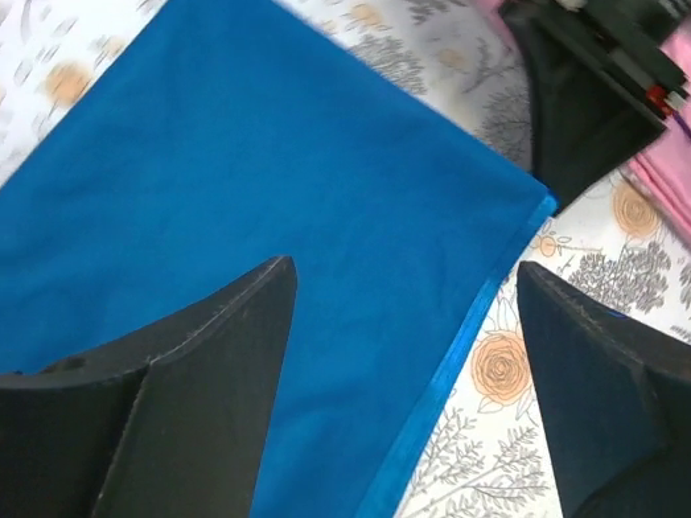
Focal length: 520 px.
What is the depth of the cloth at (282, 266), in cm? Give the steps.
Physical size ≈ 23.7 cm
Opposite edges: (53, 132), (459, 370)
Apparent size = √((459 - 53)² + (370 - 132)²) = 471 px
Depth = focal length · physical size / apparent size = 520 · 23.7 / 471 = 26.2 cm
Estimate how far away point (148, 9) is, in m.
0.28
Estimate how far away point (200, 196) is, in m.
0.27
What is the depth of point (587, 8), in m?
0.23
